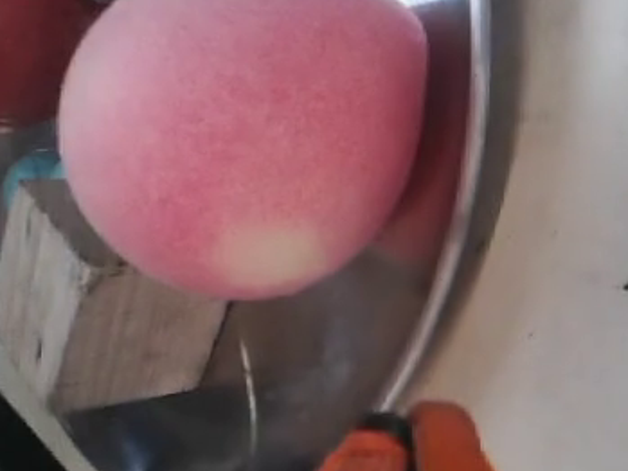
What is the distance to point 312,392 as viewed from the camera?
10.24 inches

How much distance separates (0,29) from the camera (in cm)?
29.5

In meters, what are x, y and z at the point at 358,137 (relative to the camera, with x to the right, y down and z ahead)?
(0.010, -0.021, 0.190)

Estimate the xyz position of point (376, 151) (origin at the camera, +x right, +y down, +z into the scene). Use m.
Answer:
(0.014, -0.018, 0.195)

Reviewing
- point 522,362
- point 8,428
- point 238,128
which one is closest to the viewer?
point 238,128

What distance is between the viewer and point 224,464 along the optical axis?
28.4 centimetres

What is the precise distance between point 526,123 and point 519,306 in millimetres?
44

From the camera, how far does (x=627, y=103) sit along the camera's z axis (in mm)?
184

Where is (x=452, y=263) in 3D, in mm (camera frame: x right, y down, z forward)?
(32, 6, 200)

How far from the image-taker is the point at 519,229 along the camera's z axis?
20.8 centimetres

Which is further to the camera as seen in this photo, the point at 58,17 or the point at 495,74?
the point at 58,17

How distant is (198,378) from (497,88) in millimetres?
149

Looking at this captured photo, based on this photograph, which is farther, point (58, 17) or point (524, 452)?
point (58, 17)

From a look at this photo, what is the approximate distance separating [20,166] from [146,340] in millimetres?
92

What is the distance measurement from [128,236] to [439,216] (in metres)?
0.071

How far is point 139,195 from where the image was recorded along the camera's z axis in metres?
0.189

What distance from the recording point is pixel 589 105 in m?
0.191

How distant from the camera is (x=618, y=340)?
7.41 inches

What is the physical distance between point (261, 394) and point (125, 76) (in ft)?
0.415

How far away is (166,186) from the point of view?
0.611ft

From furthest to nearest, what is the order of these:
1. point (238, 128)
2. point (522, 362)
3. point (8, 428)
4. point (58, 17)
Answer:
point (8, 428)
point (58, 17)
point (522, 362)
point (238, 128)

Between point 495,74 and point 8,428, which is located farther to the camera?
point 8,428

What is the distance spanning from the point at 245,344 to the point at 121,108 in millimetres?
120
